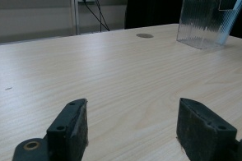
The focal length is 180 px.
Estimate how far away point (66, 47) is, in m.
0.38
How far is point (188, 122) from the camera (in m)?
0.09
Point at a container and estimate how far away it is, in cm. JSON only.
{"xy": [201, 25], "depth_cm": 39.3}
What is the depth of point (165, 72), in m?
0.30
